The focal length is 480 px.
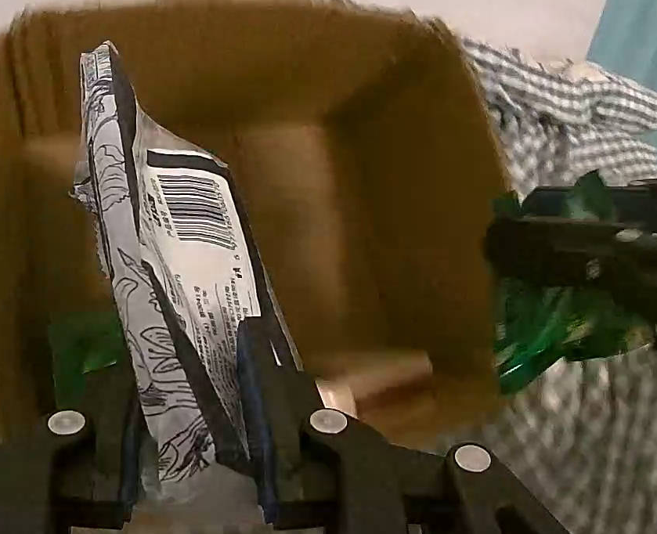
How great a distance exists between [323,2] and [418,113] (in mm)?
104

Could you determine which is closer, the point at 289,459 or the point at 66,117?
the point at 289,459

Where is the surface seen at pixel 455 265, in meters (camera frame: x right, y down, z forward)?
(0.080, 0.000, 0.293)

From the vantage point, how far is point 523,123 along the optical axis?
1.657 ft

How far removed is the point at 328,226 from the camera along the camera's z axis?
0.362m

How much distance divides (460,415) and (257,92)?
0.760ft

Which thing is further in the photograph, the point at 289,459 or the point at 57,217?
the point at 57,217

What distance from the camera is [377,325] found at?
1.143 feet

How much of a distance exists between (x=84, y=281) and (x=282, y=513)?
24.7cm

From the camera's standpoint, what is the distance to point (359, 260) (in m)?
0.363

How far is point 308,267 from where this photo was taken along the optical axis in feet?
1.131

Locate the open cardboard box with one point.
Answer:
[376, 81]

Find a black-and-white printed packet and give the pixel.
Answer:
[168, 253]

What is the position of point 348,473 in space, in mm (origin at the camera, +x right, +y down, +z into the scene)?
(5, 32, 71)

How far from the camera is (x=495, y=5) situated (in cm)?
51.8

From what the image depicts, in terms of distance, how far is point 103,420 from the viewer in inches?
3.05

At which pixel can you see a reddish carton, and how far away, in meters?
[391,382], 0.254 meters

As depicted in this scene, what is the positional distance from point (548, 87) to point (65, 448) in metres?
0.580

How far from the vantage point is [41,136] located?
0.265 m
